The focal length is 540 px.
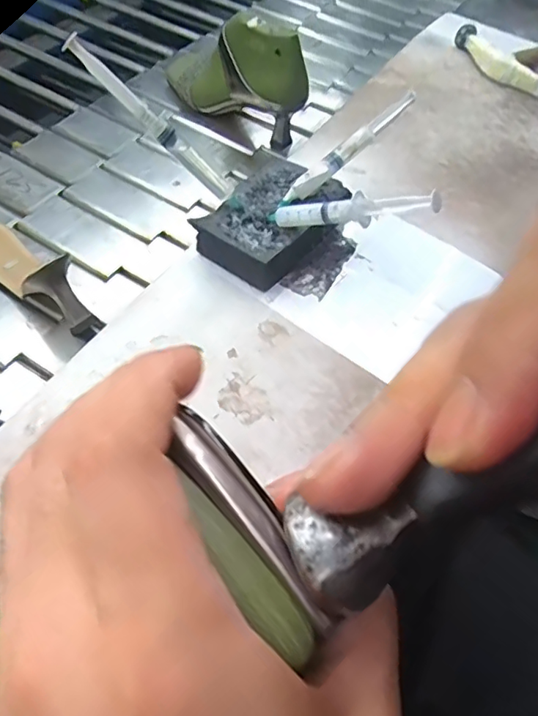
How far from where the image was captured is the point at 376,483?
10.8 centimetres

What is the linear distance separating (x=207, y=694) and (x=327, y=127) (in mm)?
622

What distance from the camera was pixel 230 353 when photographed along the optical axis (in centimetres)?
41.8

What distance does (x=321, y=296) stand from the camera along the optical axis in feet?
1.511

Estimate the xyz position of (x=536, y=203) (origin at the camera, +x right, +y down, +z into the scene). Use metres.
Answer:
(0.271, -0.156, 0.549)

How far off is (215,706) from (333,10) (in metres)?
1.070

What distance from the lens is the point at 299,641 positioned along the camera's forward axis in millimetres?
117

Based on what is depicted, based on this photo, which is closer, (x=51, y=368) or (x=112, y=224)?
(x=51, y=368)

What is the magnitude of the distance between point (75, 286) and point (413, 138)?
0.402 m

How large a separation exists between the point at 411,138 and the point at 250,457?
431mm

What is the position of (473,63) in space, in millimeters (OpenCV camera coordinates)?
(270, -389, 714)

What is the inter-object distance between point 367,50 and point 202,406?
719 millimetres

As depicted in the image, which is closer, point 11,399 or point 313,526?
point 313,526

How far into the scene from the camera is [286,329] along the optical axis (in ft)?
1.429

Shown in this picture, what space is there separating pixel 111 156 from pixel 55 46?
314 mm

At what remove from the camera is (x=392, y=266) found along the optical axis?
48.7 centimetres

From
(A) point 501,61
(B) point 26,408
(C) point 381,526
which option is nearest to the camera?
(C) point 381,526

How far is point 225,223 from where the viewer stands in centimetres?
45.3

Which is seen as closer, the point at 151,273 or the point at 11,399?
the point at 11,399

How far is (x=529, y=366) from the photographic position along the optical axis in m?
0.093

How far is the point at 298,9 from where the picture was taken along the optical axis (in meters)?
0.910

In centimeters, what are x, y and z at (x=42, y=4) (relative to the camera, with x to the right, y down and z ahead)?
(-35.4, -55.4, 84.8)

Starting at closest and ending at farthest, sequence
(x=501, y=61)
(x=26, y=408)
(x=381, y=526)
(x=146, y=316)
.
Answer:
(x=381, y=526) < (x=26, y=408) < (x=146, y=316) < (x=501, y=61)
